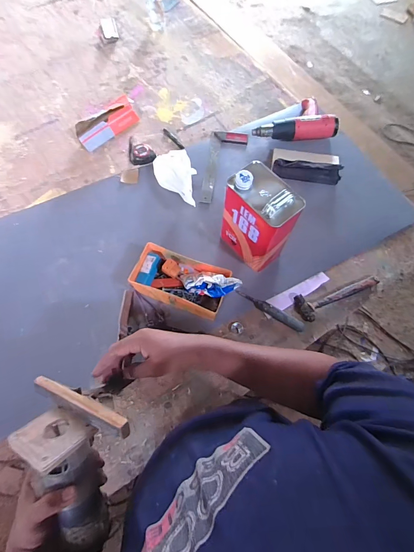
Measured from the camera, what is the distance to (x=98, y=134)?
1.046m

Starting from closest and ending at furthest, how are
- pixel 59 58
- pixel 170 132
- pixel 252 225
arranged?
pixel 252 225, pixel 170 132, pixel 59 58

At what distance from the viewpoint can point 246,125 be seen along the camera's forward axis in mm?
1093

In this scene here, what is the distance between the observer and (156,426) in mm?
718

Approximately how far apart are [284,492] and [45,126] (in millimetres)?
1278

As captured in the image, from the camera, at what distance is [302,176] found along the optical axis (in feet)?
3.263

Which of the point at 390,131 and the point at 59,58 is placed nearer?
the point at 59,58

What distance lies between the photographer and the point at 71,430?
41.5 centimetres

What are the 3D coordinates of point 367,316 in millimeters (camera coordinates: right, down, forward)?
(907, 228, 1731)

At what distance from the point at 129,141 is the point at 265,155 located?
476 millimetres

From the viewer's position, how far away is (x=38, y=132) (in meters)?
1.087

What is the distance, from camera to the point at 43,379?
483 mm

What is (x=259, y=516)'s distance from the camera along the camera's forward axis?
247mm

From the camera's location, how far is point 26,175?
1.012m

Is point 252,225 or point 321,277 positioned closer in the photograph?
point 252,225

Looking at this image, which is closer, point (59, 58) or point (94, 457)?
point (94, 457)

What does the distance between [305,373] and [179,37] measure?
146.8 centimetres

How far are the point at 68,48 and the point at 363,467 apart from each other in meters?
1.676

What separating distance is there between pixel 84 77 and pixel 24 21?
49.2cm

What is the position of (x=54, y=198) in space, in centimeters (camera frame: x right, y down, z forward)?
(-47.5, -24.0, 95.4)

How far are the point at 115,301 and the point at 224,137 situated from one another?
0.671m

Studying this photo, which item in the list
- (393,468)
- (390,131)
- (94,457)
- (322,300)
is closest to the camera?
(393,468)

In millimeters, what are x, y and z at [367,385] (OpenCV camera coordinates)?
(188, 129, 360)
